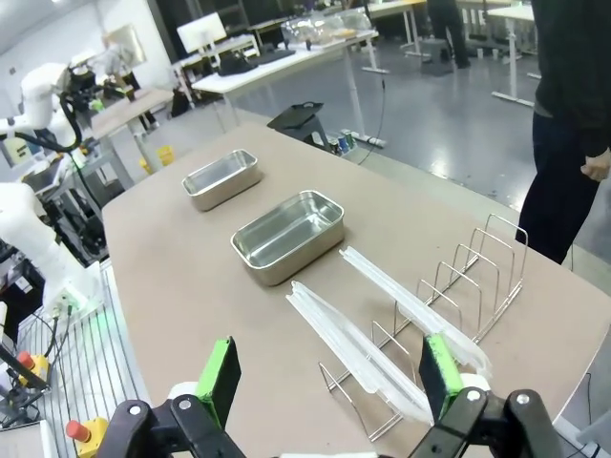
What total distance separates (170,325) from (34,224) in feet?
1.659

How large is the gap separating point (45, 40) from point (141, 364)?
5.949m

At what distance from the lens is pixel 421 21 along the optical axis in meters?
3.719

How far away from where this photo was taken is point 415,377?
0.371m

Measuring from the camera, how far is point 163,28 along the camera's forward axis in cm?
464.1

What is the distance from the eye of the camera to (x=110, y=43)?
4.332 m

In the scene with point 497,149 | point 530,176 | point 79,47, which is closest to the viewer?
point 530,176

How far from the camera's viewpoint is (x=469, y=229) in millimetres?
505

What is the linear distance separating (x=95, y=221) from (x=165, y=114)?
10.879 ft

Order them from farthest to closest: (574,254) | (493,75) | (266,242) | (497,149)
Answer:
(493,75) → (497,149) → (574,254) → (266,242)

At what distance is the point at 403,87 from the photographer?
3.237m

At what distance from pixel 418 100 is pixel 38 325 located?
3.202 m

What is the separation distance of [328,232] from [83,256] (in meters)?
2.278

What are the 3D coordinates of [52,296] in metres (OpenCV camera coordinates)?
(-0.707, 0.160, 0.809)

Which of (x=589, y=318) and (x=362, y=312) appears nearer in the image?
(x=589, y=318)

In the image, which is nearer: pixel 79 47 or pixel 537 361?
pixel 537 361

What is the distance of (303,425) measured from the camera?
382 millimetres

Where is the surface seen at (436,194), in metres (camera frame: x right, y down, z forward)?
(0.811, -0.273, 1.944)

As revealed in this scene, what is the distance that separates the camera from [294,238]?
62.2 centimetres

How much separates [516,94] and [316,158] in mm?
2711

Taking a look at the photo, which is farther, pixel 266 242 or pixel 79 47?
pixel 79 47

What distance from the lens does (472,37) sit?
130.54 inches

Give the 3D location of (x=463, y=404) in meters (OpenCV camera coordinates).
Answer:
(0.046, 0.046, 0.083)
